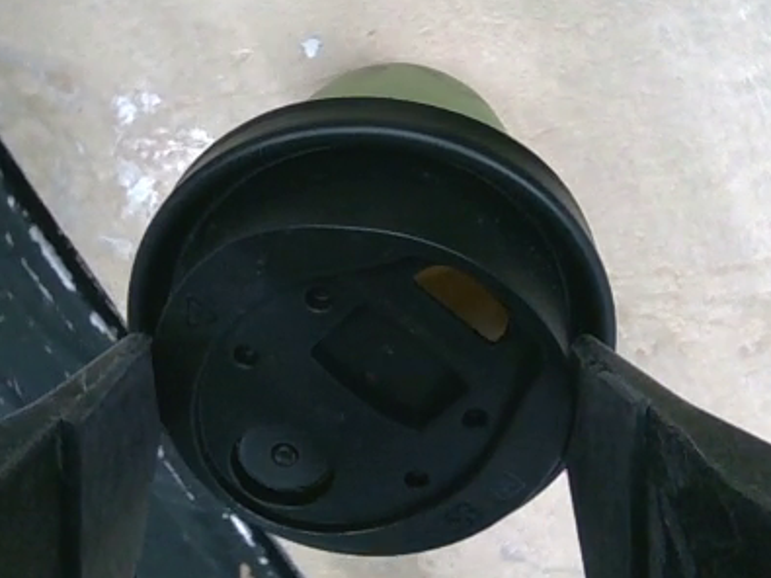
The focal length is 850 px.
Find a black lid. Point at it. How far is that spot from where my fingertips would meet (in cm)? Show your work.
Where the fingertips would meet: at (361, 350), depth ≈ 15.0 cm
Black lid: at (309, 270), depth ≈ 13.0 cm
Forward = object depth - fingertip depth = 13.0 - 15.0 = -2.0 cm
Right of the fingertips ≈ -0.8 cm
Down from the fingertips ≈ -1.4 cm
Total distance = sqrt(forward^2 + right^2 + down^2) = sqrt((-2.0)^2 + (-0.8)^2 + (-1.4)^2) = 2.6 cm
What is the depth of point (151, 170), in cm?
26.1
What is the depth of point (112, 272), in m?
0.273
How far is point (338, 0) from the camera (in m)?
0.244
